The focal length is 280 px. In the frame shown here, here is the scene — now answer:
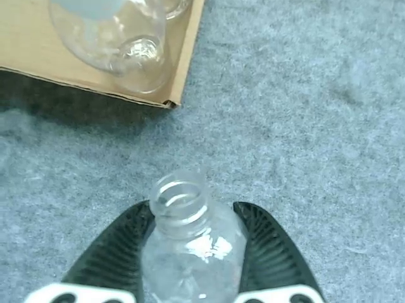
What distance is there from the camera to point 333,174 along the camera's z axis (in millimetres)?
206

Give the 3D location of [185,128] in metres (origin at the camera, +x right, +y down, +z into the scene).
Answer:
(-0.016, -0.016, 0.193)

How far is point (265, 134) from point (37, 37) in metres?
0.160

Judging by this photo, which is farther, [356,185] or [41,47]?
[356,185]

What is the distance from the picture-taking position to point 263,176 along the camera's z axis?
0.201 m

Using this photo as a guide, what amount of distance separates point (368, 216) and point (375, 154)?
4.6 cm

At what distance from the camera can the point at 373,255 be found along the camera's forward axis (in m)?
0.214

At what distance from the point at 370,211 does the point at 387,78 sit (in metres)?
0.097

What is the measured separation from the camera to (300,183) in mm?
204

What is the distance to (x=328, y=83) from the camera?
200 millimetres

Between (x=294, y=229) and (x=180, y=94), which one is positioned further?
(x=294, y=229)

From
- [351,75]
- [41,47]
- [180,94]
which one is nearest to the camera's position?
[180,94]

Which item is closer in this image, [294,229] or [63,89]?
[63,89]

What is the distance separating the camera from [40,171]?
0.614 ft

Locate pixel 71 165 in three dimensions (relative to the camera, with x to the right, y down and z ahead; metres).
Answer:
(-0.091, 0.009, 0.189)

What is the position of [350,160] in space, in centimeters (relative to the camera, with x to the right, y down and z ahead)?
(10.1, 0.6, 20.6)

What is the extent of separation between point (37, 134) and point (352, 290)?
249 millimetres

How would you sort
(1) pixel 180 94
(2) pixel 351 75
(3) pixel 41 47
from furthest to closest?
(2) pixel 351 75 > (3) pixel 41 47 > (1) pixel 180 94

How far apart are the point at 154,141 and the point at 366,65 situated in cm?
15.7

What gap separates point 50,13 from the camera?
0.174 metres

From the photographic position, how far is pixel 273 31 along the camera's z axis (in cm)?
19.4

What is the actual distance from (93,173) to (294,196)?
0.140 m

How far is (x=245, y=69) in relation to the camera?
19.4 cm
